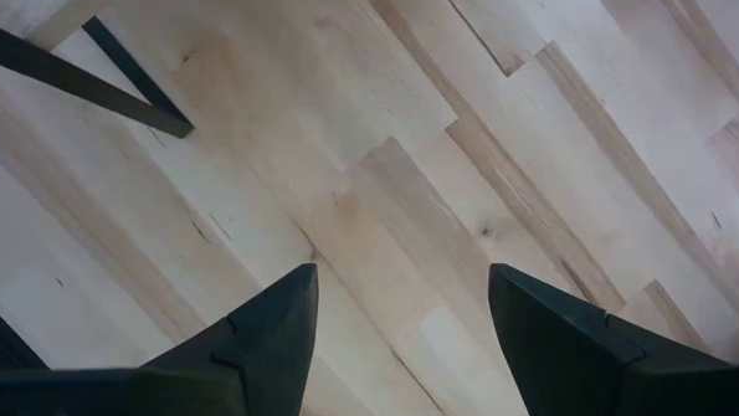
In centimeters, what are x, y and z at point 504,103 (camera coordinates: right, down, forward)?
(9.4, -7.3, 28.1)

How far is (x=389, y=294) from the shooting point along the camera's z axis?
11.07 inches

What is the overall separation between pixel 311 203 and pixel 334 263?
44 millimetres

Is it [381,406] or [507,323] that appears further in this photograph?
[381,406]

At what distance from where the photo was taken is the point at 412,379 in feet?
0.93

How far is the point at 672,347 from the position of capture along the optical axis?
0.208 feet

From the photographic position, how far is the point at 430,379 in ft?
0.94

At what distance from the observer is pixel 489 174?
283mm

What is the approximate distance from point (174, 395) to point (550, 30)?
12.43 inches

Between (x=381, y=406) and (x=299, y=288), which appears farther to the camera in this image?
(x=381, y=406)

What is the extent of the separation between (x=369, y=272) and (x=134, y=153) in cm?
17.4

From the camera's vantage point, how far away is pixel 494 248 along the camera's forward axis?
0.934 feet

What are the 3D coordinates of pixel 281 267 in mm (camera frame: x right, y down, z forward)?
(-60, 40, 276)

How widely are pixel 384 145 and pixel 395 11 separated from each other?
0.09 metres

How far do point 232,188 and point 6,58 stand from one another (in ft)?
0.52

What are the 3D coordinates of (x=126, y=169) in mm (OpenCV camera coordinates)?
(-159, -25, 267)

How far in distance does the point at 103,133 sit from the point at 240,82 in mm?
94

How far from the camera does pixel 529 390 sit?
86 millimetres

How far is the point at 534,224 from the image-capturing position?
0.938ft

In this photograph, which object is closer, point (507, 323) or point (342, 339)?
point (507, 323)

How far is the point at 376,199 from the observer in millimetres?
278
